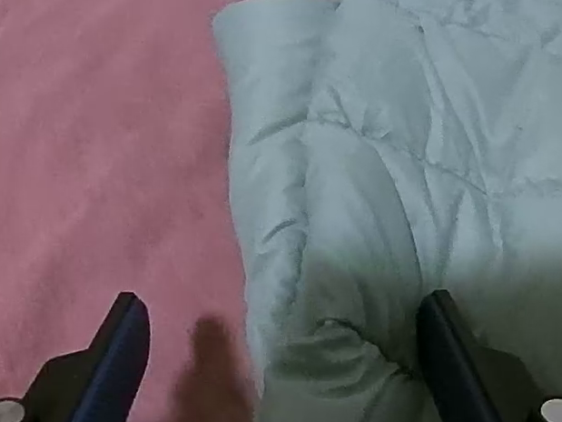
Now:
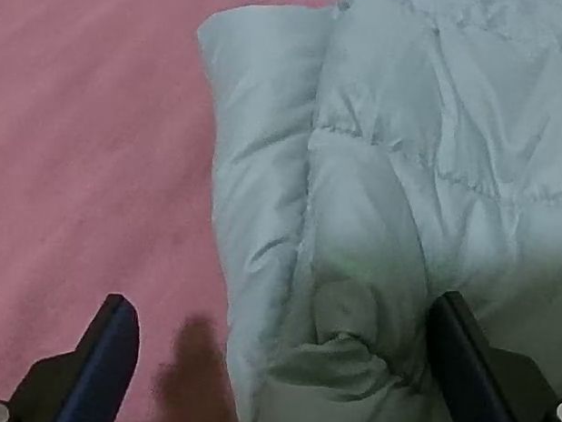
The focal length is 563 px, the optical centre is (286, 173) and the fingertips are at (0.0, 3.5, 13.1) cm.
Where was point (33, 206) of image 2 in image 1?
[55, 181]
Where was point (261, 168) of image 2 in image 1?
[270, 153]
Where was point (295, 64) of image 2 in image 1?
[298, 55]
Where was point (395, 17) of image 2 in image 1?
[381, 15]
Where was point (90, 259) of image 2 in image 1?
[111, 231]
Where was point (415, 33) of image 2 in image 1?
[400, 30]
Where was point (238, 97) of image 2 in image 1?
[248, 84]
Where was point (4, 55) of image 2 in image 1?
[25, 43]
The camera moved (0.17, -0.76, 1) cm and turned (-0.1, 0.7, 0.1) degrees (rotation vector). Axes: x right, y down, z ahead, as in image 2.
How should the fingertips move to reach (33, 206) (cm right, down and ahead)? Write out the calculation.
Match in image 1: (55, 181)
Lens distortion: large, but it mostly cancels out here
Corrected for the turn = (55, 181) rotated by (0.1, -0.7, -0.1) degrees = (47, 180)
Disparity in y = 180 − 206 = -26 px
Pixels from centre = 180 − 173 = 7 px
Depth = (focal length × move down − pixels from centre × move ahead) ÷ disparity = (563 × (-0.76) − 7 × 1) ÷ (-26) = (-427.88 − 7) ÷ (-26) = -434.88 ÷ (-26) = 16.7 cm
Right of the camera ≈ -8.1 cm
Down from the camera ≈ 1.1 cm
Offset = (right, down, depth) − fingertips = (-8.1, 1.1, 16.7) − (0.0, 3.5, 13.1) = (-8.1, -2.4, 3.6) cm
Between the fingers? no
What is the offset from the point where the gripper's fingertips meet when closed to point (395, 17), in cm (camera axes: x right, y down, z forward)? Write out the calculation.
Match in image 1: (381, 15)
Lens distortion: too large to triangulate
Depth ≈ 16.2 cm
Right of the camera ≈ 3.3 cm
Down from the camera ≈ -4.7 cm
Offset = (right, down, depth) − fingertips = (3.3, -4.7, 16.2) − (0.0, 3.5, 13.1) = (3.3, -8.2, 3.1) cm
Between the fingers? no
